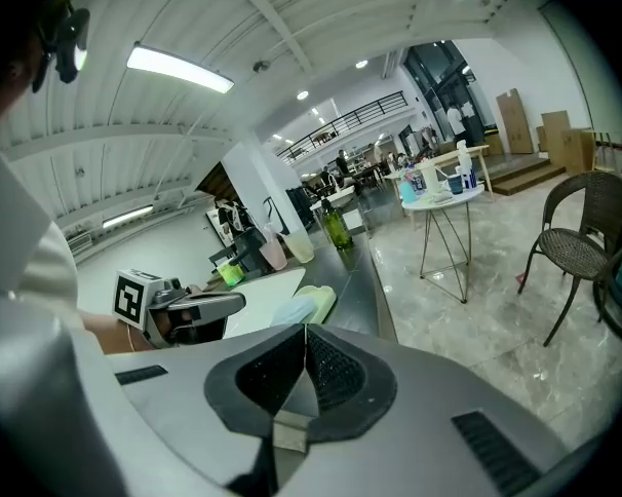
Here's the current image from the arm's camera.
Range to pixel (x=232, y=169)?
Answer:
approx. 294 cm
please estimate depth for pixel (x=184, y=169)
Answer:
approx. 267 cm
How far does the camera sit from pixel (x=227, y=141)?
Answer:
approx. 237 cm
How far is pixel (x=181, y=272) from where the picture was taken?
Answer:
approx. 382 cm
